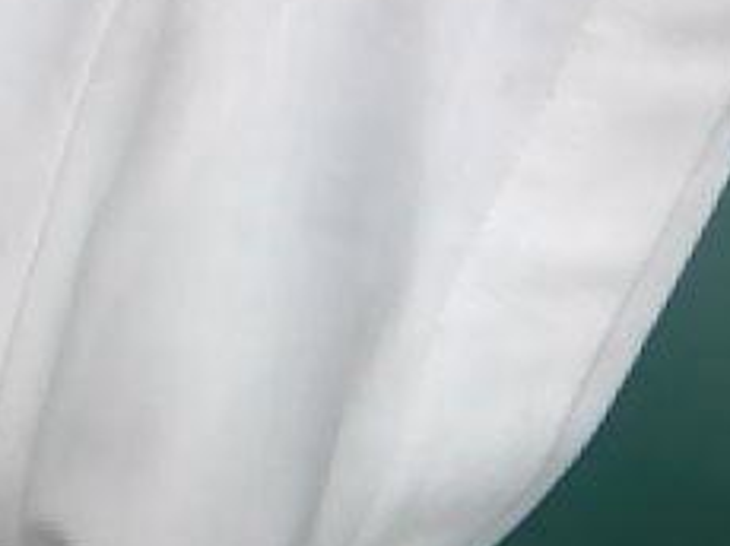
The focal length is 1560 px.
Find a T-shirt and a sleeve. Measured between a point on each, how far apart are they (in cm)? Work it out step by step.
T-shirt: pixel (166, 204), depth ≈ 21.2 cm
Sleeve: pixel (439, 55), depth ≈ 22.1 cm
Difference in the image plane ≈ 4.3 cm
Depth difference = 22.1 - 21.2 = 0.9 cm
Straight-line distance = sqrt(difference in the image plane^2 + depth difference^2) = sqrt(4.3^2 + 0.9^2) = 4.4 cm
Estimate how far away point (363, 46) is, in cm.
21.7
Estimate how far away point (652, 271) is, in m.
0.223
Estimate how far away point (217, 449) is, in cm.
19.9
